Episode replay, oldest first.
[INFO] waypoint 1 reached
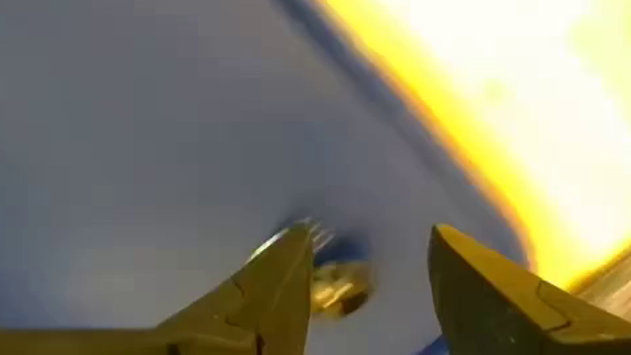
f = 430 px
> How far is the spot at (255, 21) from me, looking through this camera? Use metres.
~0.254 meters
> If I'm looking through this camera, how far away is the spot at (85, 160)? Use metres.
~0.273 meters
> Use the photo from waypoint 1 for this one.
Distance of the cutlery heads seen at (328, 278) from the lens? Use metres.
~0.285 meters
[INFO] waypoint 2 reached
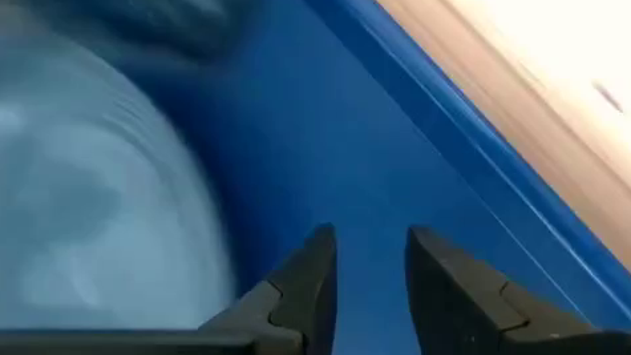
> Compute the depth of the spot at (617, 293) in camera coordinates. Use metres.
~0.135 meters
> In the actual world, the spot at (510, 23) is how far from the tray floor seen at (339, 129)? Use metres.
~0.078 meters
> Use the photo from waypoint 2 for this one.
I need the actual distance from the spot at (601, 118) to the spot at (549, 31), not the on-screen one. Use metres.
~0.036 meters
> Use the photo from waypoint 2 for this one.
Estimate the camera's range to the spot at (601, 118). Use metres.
~0.148 meters
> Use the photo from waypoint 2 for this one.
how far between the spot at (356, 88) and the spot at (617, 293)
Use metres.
~0.118 meters
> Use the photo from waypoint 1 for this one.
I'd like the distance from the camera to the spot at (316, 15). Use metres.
~0.253 meters
